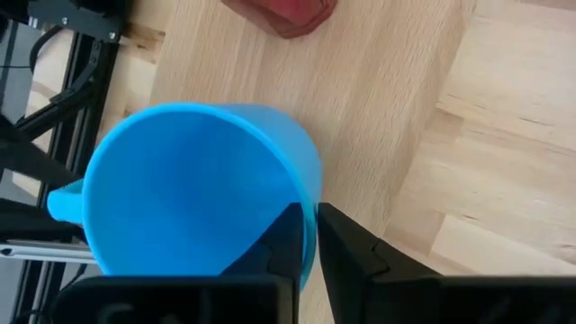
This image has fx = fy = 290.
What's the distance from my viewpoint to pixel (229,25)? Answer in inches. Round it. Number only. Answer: 8
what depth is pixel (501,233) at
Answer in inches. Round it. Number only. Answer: 11
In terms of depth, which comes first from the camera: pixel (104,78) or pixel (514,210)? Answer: pixel (514,210)
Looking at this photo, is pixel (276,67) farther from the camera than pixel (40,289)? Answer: No
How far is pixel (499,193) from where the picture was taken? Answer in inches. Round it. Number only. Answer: 11
